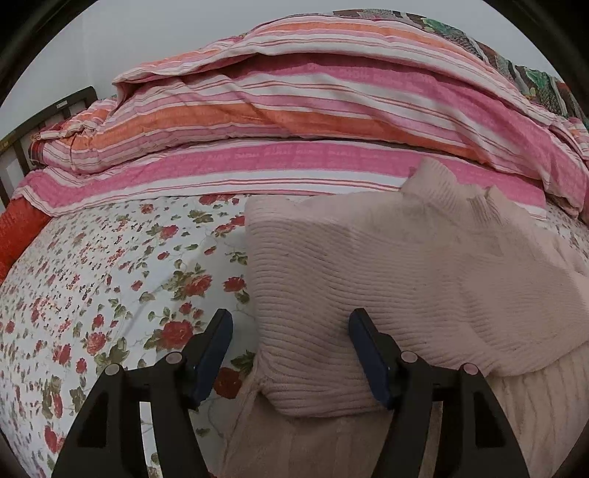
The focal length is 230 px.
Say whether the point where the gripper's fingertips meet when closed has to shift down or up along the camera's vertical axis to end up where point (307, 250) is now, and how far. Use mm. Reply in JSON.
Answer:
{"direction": "up", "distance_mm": 38}

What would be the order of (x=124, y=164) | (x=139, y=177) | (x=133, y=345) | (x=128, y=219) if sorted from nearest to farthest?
(x=133, y=345)
(x=128, y=219)
(x=139, y=177)
(x=124, y=164)

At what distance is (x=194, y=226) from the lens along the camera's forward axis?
0.195 m

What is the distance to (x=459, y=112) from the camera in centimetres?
17.9

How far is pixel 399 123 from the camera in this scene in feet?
0.710

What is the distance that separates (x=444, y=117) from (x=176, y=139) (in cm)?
38.2

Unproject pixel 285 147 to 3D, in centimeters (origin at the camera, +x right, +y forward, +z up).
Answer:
(-0.8, 26.6, 13.9)

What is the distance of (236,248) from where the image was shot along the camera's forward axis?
0.170 meters

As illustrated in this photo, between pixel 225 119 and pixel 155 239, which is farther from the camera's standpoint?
pixel 225 119

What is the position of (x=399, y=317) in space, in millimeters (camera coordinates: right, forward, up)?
(59, 110, -33)

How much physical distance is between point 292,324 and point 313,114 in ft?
0.788

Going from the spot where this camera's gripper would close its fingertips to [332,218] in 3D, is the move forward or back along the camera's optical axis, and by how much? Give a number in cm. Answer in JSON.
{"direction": "forward", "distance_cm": 3.1}

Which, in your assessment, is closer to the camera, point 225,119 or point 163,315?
point 163,315

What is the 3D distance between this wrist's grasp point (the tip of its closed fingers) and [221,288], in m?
0.049

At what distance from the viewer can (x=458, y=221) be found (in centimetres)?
16.1

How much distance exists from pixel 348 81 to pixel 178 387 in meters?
0.300

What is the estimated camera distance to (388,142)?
0.837 ft

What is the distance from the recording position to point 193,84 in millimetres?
225

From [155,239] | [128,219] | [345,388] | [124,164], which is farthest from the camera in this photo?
[124,164]

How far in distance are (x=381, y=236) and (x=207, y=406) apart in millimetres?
154

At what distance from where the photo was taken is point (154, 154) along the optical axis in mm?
316

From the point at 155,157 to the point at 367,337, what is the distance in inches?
15.65

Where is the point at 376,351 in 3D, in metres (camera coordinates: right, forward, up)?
(0.033, 0.078, -0.037)

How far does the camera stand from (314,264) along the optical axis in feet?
0.425

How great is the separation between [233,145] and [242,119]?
47 mm

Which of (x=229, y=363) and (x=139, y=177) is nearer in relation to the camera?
(x=229, y=363)

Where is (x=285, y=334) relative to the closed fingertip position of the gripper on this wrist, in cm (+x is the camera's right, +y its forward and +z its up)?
(-0.3, -2.9, -0.2)
